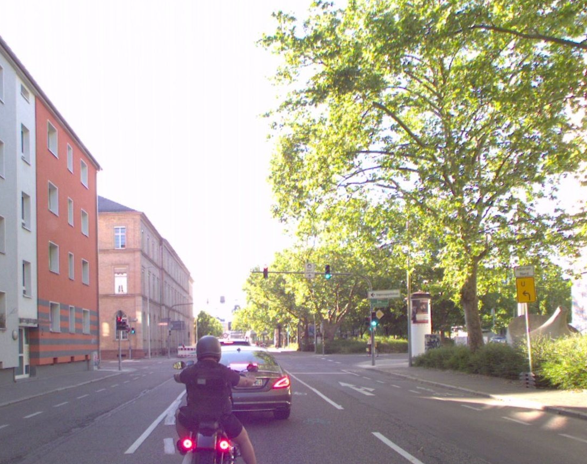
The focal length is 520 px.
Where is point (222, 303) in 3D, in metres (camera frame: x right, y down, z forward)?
(-7.29, 6.99, 51.27)

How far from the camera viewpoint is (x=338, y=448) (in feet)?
22.9

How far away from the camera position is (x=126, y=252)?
47.7m

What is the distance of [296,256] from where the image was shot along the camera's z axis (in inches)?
2097

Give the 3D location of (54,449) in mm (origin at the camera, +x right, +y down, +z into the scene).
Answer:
(-3584, 3143, 6957)

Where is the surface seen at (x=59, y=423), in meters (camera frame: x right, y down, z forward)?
(-4.64, 3.66, 9.30)

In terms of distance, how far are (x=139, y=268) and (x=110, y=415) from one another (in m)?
38.5

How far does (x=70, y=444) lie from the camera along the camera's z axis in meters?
7.32

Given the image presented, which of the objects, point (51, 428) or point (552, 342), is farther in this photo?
point (552, 342)

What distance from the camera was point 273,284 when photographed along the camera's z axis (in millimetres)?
75607

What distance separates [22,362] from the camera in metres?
19.8

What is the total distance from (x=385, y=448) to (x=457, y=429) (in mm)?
2186

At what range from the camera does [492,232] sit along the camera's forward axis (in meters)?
24.3

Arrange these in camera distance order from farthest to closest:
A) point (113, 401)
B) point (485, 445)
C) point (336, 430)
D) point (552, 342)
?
point (552, 342), point (113, 401), point (336, 430), point (485, 445)

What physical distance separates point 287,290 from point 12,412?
50.7 meters

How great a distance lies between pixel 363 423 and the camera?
904 centimetres

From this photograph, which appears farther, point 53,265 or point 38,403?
point 53,265

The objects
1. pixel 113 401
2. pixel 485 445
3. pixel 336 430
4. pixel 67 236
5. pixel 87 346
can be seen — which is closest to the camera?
pixel 485 445

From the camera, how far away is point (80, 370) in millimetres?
26411

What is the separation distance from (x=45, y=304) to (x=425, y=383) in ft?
52.9

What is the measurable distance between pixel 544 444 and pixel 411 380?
13232 millimetres

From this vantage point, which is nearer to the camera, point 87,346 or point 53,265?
point 53,265

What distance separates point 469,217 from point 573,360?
20.0 feet
